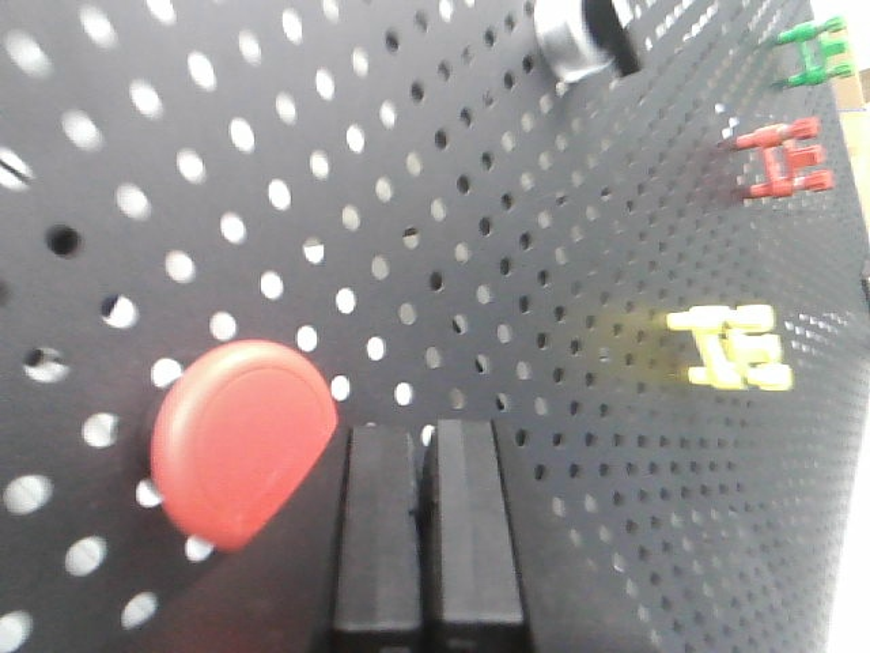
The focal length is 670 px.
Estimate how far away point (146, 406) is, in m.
0.139
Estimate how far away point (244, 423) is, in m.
0.135
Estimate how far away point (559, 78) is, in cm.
25.7
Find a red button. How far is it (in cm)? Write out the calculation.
Location: (242, 441)
Edge pixels: (169, 518), (301, 356)
Span in the image = √((301 - 169)² + (518 - 356)²) = 209 px
Real span ≈ 4.1 cm
Depth = focal length · real span / span in the image = 670 · 4.1 / 209 = 13.1 cm
